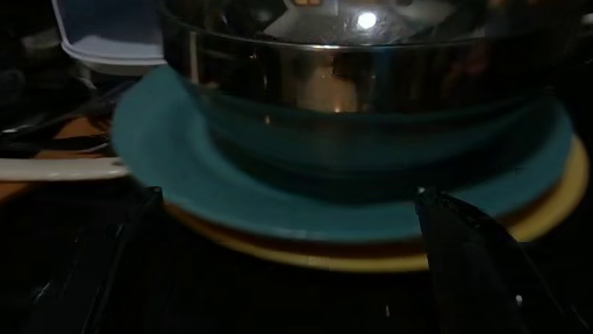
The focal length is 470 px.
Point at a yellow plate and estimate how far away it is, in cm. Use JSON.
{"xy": [400, 256], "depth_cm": 15.4}
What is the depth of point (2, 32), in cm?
45.6
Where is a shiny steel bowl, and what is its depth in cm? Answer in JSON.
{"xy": [369, 61], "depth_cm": 14.5}
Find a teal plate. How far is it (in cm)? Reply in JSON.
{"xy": [163, 140], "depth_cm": 22.5}
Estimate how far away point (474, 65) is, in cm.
14.5
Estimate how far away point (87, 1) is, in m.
0.42
